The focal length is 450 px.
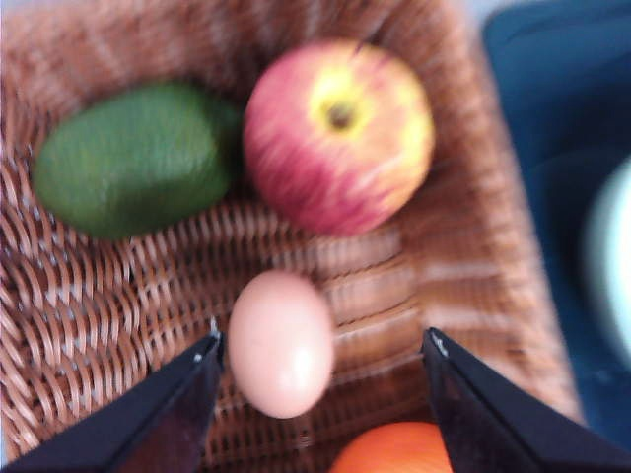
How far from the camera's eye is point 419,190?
199 mm

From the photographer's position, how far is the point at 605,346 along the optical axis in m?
0.225

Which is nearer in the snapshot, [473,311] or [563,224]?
[473,311]

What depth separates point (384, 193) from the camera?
156 millimetres

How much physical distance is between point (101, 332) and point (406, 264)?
139 mm

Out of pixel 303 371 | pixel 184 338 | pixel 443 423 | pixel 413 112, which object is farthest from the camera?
pixel 184 338

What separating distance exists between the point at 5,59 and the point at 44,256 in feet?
0.247

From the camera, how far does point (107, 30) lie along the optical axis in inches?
6.70

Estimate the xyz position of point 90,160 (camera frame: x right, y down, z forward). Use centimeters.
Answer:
(-8.4, -2.7, 15.9)

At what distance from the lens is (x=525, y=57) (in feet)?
0.757

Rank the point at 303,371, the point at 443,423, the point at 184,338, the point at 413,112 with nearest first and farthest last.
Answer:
the point at 443,423, the point at 413,112, the point at 303,371, the point at 184,338

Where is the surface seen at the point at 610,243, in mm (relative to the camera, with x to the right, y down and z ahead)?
(117, 3, 186)

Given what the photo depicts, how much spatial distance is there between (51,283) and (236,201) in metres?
0.082

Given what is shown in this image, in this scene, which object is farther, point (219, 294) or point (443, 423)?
point (219, 294)

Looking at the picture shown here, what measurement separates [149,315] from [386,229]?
119mm

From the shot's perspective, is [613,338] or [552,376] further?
[613,338]

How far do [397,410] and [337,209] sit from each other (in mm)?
113

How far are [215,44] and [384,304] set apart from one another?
0.138 metres

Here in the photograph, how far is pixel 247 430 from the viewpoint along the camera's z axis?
0.211m

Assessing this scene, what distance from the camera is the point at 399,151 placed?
151mm

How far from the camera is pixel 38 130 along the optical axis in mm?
184

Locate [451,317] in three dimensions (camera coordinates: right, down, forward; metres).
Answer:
(0.054, 0.036, 0.196)

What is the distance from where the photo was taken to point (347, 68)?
15.6 centimetres
